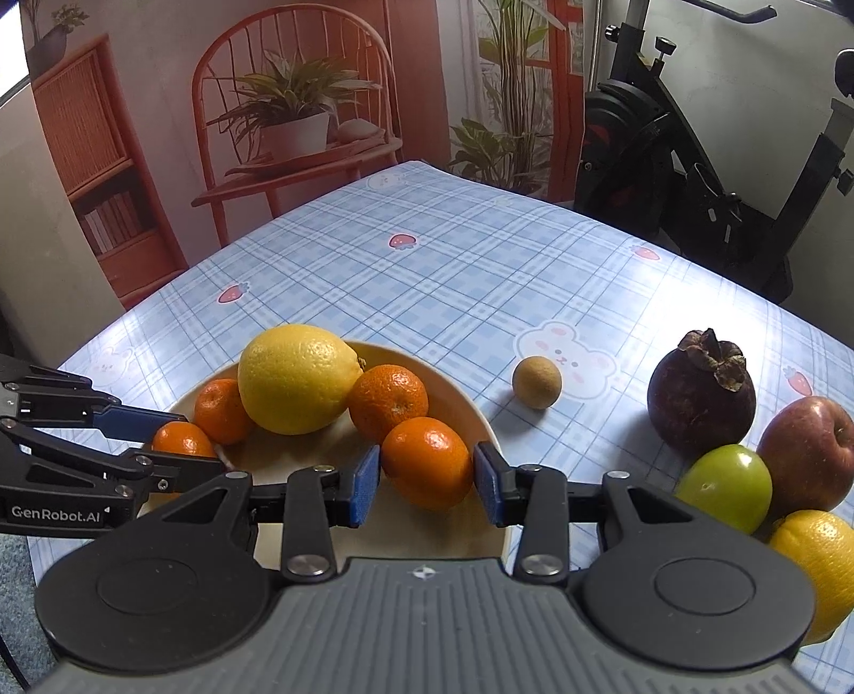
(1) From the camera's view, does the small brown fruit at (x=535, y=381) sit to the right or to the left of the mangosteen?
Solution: left
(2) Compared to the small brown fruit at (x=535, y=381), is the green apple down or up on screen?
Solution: down
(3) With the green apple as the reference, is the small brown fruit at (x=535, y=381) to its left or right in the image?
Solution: left
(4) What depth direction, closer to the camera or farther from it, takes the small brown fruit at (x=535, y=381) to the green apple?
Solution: closer
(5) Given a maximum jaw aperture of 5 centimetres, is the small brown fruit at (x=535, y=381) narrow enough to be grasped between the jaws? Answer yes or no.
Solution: Yes.
